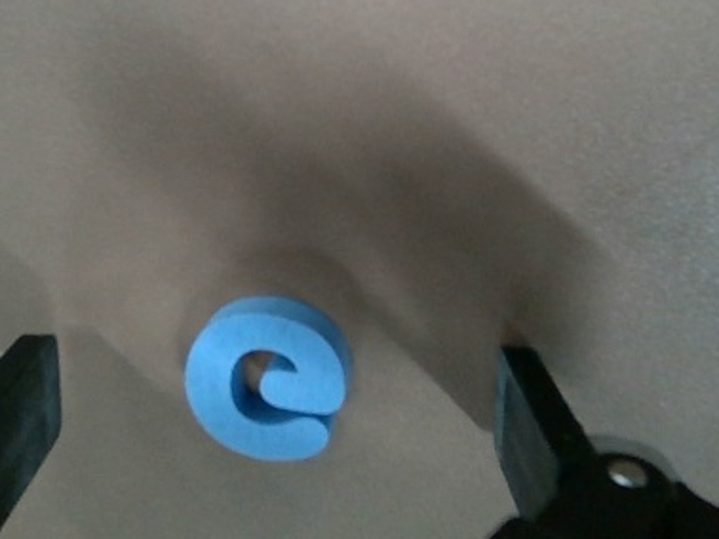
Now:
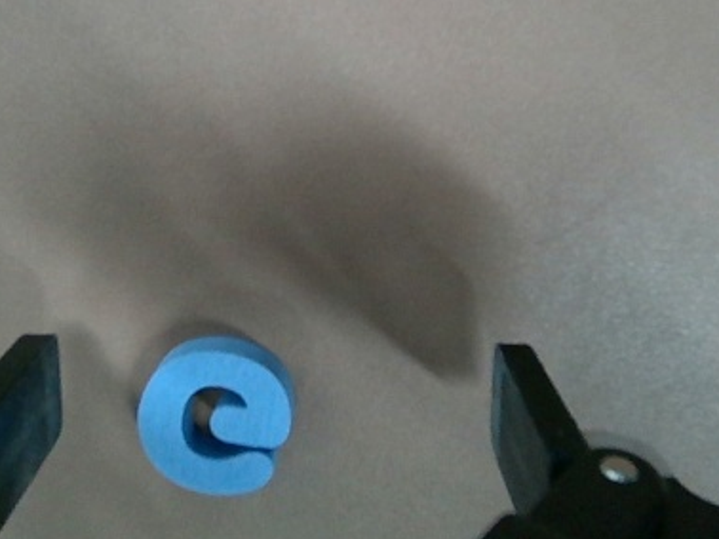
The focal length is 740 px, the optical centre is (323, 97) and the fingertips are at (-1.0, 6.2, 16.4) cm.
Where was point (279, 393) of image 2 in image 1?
[332, 358]
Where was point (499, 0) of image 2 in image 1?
out of view
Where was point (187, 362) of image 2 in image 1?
[232, 325]
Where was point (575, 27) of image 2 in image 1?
out of view
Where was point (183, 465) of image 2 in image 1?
[234, 430]
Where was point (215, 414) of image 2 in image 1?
[265, 377]
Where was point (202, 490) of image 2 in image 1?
[256, 455]
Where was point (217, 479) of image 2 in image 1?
[270, 444]
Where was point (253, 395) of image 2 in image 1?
[304, 359]
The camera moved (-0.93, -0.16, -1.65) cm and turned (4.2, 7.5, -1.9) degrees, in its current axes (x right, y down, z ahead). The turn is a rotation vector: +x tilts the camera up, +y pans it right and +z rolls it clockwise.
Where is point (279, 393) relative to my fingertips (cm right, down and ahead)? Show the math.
In image 1: (332, 358)
Lens distortion: small
With the camera's turn undone = (332, 358) rotated by (-4.2, -7.5, 1.9) degrees = (224, 422)
Shift in x = 224 - 279 = -55 px
Pixels from centre = 224 - 323 = -99 px
Depth = (focal length · move right - pixels from centre · move ahead) / shift = (740 · (-0.93) - (-99) · (-1.65)) / (-55) = (-688.2 - 163.35) / (-55) = -851.55 / (-55) = 15.5 cm
Right of the camera = (x - centre x) · depth / focal length = (279 - 323) · 15.5 / 740 = -0.9 cm
Down from the camera = (y - centre y) · depth / focal length = (393 - 97) · 15.5 / 740 = 6.2 cm
From the fingertips = (right, down, depth) - fingertips = (-0.9, 6.2, 15.5) - (-1.0, 6.2, 16.4) = (0.1, 0.0, -0.9) cm
Between the fingers? yes
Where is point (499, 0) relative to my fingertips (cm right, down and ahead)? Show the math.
In image 1: out of view, so can't triangulate
Depth by eye ≈ 14.8 cm
Right of the camera = (x - centre x) · depth / focal length = (499 - 323) · 14.8 / 740 = 3.5 cm
Down from the camera = (y - centre y) · depth / focal length = (0 - 97) · 14.8 / 740 = -1.9 cm
From the fingertips = (right, down, depth) - fingertips = (3.5, -1.9, 14.8) - (-1.0, 6.2, 16.4) = (4.5, -8.1, -1.6) cm
Between the fingers? no
